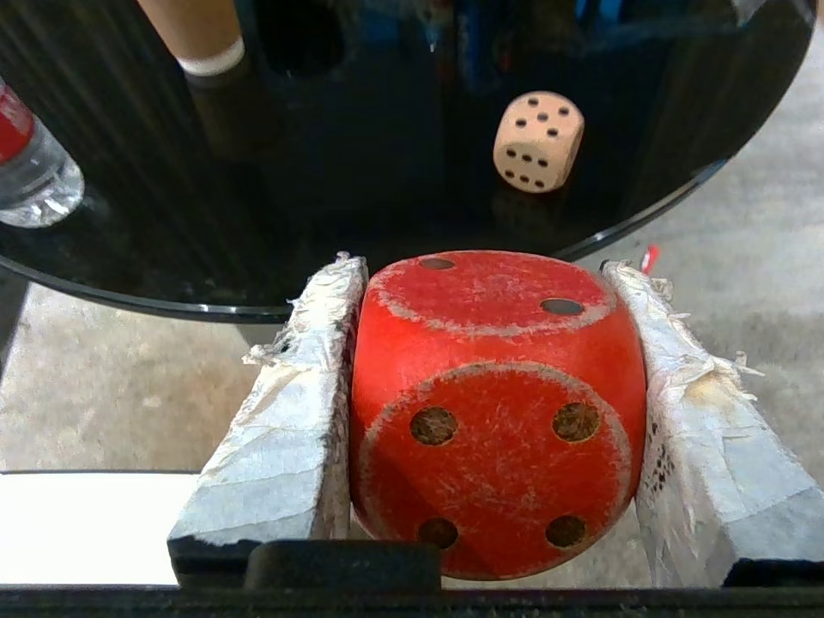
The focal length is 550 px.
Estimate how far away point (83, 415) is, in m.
0.80
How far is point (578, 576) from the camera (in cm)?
66.3
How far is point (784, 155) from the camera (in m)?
0.96
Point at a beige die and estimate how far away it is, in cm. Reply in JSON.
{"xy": [539, 136], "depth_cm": 35.8}
